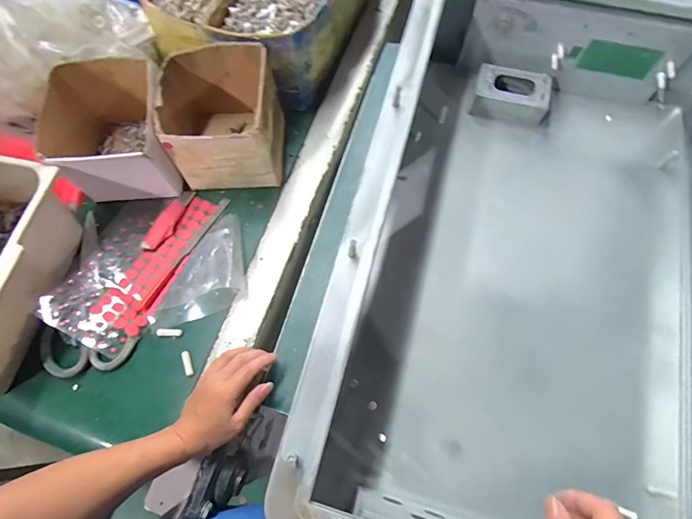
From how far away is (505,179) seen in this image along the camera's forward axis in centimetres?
55.8

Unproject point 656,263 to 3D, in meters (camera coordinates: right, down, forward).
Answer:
(0.391, 0.005, 0.540)

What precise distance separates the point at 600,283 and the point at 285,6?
546 mm

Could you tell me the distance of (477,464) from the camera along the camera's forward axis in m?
0.440

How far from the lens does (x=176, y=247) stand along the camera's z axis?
54.4 centimetres

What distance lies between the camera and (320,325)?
14.18 inches

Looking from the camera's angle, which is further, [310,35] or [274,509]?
[310,35]

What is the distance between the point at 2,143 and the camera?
548 mm

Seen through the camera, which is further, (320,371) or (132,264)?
(132,264)

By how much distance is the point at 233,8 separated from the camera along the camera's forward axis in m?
0.564

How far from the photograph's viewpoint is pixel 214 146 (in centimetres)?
49.1

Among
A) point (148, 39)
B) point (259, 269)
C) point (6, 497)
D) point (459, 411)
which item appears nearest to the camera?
point (6, 497)

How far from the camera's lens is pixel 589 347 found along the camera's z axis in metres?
0.496

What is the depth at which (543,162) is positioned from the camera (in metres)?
0.573

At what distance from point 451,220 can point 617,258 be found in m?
0.211

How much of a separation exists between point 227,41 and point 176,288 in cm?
32.0

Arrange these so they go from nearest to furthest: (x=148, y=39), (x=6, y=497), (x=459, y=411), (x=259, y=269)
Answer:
1. (x=6, y=497)
2. (x=459, y=411)
3. (x=259, y=269)
4. (x=148, y=39)

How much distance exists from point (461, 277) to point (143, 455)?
0.396 meters

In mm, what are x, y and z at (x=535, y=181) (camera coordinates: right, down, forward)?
(250, -102, 561)

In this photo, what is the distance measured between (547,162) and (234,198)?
43.0 cm

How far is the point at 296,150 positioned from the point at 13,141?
1.310ft

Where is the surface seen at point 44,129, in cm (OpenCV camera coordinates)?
(-38.5, -16.6, 51.3)

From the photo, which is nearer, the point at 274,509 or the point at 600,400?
the point at 274,509
